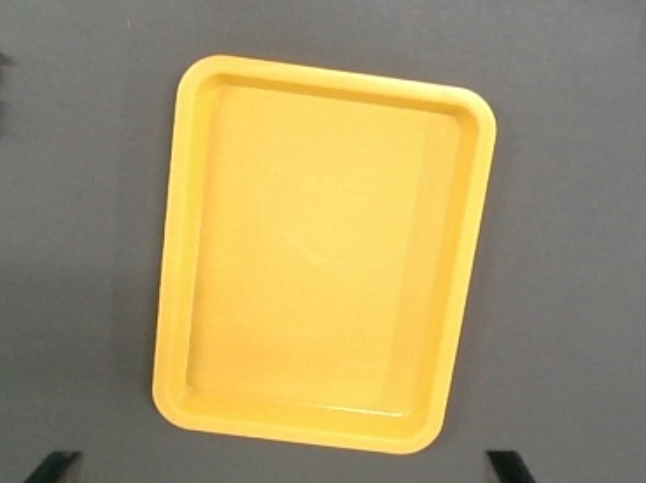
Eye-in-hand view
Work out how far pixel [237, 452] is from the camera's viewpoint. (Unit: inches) About 25.8 in from the camera.
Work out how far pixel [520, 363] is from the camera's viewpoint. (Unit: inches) About 25.1 in from the camera.
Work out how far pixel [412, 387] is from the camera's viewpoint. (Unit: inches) About 25.2 in from the camera.
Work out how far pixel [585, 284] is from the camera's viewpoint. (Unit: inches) About 24.5 in from the camera.
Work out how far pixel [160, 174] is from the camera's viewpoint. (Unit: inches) About 23.4 in from the camera.
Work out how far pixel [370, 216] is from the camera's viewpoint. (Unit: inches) About 23.8 in from the camera.
